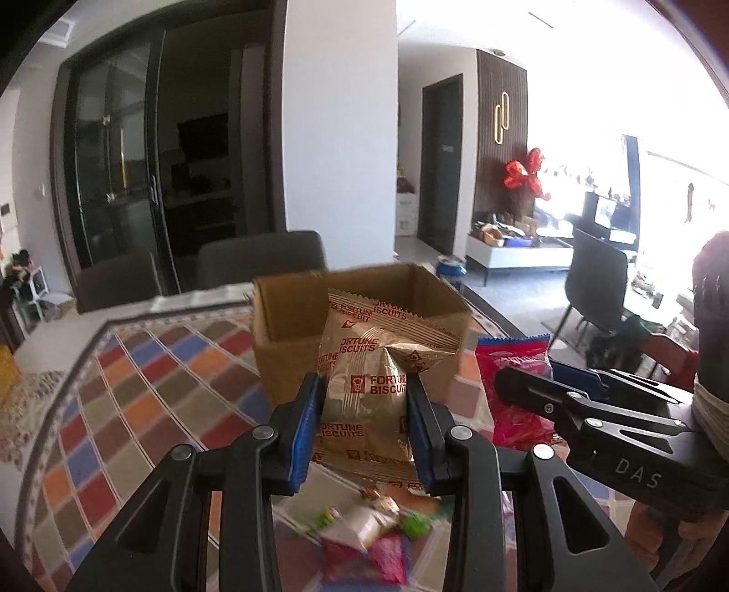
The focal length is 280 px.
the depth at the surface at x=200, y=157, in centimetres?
261.1

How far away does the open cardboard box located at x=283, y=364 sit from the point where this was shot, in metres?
0.246

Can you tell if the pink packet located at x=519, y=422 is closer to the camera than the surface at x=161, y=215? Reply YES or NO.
YES.

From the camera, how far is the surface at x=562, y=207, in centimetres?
253.2

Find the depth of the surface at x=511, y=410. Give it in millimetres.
131

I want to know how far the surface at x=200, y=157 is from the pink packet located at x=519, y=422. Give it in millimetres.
3728

